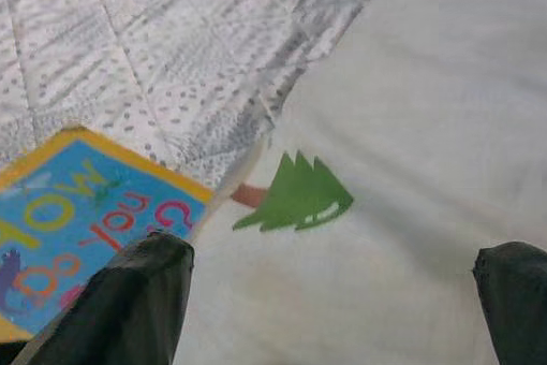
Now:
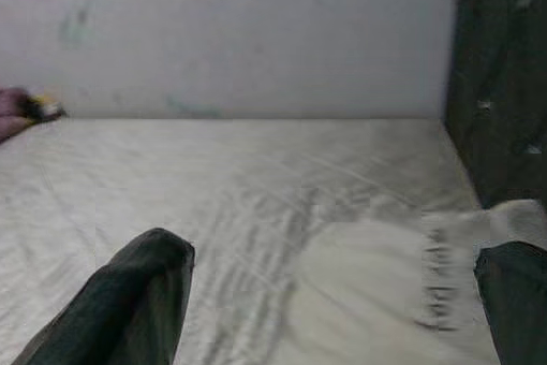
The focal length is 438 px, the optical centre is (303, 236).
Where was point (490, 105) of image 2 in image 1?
out of view
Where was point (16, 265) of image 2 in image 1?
out of view
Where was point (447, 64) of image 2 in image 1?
out of view
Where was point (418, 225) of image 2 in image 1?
out of view
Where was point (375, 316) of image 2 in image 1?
out of view
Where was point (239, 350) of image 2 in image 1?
[320, 52]
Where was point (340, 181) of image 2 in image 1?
out of view
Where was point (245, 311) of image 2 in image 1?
[329, 19]
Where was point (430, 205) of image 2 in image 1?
out of view
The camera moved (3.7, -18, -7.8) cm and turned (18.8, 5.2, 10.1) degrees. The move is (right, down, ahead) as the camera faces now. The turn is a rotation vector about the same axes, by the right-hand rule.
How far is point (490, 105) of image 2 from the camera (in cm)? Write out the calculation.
In image 1: out of view, so can't triangulate
Estimated depth ≈ 79.0 cm
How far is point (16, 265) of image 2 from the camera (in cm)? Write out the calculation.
In image 1: out of view, so can't triangulate
Estimated depth ≈ 75.1 cm
